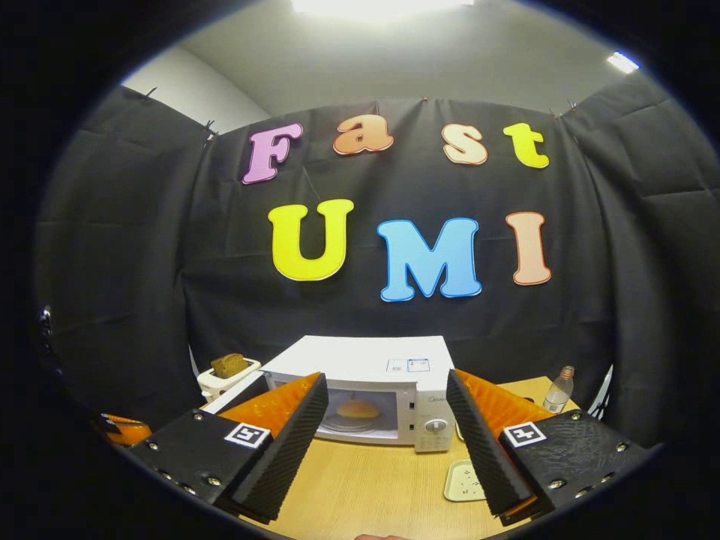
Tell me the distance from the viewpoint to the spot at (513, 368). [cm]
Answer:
70.3cm
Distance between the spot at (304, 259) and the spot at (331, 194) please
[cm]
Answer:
27.5cm
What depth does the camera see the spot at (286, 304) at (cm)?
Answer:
81.7cm
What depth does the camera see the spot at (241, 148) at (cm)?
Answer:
86.1cm
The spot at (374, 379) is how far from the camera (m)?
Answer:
0.402m
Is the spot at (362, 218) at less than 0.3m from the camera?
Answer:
nope
